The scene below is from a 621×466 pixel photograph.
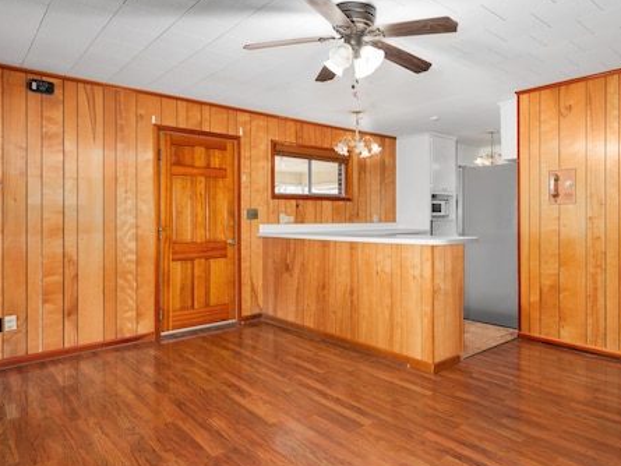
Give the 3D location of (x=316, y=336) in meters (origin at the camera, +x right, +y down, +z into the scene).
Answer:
(0.07, 1.05, 4.47)

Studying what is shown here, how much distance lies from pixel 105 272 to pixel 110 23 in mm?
2270

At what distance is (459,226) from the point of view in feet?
16.5

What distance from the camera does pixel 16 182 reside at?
385cm

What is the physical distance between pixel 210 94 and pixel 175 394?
111 inches

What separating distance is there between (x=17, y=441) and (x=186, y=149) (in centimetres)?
297

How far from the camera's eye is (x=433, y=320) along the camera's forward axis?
3303 mm

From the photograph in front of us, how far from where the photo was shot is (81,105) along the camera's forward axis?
4.12 metres

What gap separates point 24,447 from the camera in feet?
8.19

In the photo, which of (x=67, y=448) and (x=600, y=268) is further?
(x=600, y=268)

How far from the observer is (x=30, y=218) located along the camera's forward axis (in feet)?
12.8

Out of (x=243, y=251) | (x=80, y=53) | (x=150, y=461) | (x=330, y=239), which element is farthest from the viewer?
(x=243, y=251)

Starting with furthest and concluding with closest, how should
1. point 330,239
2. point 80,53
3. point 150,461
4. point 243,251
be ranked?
point 243,251 → point 330,239 → point 80,53 → point 150,461

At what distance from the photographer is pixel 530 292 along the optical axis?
13.5ft

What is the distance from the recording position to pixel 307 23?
2758 millimetres

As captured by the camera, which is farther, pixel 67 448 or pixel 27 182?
pixel 27 182

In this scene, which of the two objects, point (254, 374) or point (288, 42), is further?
point (254, 374)

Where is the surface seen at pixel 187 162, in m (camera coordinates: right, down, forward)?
(-1.27, -0.75, 4.74)

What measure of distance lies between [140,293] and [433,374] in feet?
9.44

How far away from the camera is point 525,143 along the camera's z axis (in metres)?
4.15

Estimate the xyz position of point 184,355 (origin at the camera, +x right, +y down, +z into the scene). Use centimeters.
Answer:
(-109, 108, 403)

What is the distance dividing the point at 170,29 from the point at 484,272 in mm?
3839

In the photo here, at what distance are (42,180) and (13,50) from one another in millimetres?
1049
